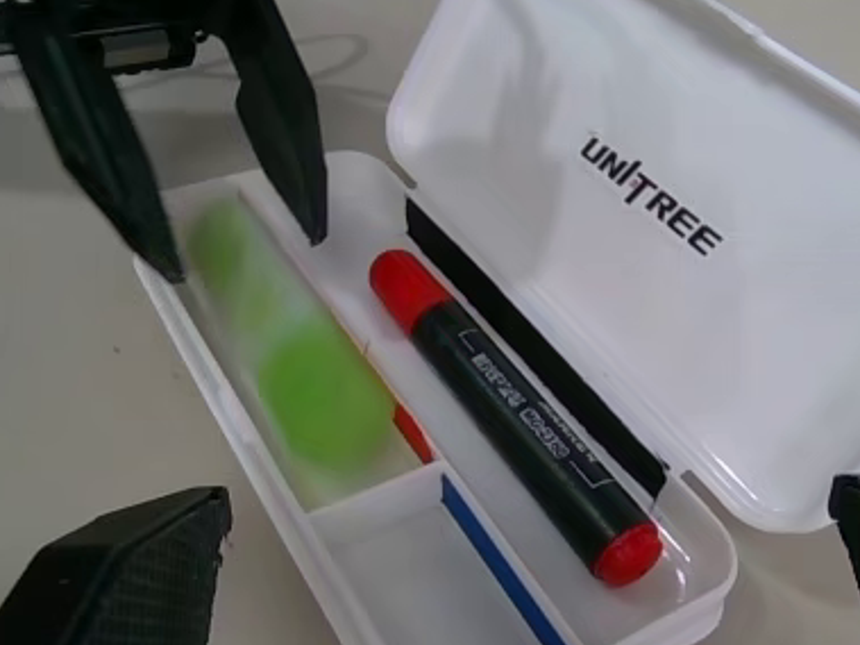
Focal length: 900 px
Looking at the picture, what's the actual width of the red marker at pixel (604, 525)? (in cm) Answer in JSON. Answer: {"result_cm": 1.8}
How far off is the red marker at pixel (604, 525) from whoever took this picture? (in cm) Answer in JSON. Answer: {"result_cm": 20.3}
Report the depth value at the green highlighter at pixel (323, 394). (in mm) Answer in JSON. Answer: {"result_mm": 240}
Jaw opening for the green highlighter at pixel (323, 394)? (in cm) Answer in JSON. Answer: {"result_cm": 2.6}
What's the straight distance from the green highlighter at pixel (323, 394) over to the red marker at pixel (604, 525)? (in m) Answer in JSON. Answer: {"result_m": 0.085}
